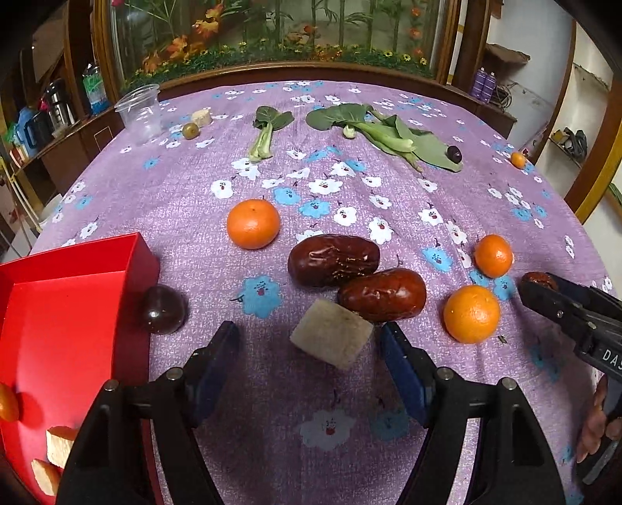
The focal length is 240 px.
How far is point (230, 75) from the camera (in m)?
0.808
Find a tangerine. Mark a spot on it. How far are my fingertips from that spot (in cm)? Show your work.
Where the fingertips would meet: pixel (309, 323), depth ~ 13.1 cm
Tangerine: pixel (253, 223), depth ~ 13.8 cm
Forward = object depth - fingertip depth = 13.8 - 13.1 = 0.7 cm
Right of the fingertips ~ -3.3 cm
Down from the fingertips ~ -5.7 cm
Straight-line distance = sqrt(forward**2 + right**2 + down**2) = sqrt(0.7**2 + (-3.3)**2 + (-5.7)**2) = 6.6 cm
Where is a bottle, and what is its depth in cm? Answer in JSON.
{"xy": [476, 88], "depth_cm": 85.3}
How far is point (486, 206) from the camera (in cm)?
20.1
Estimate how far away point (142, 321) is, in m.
0.102
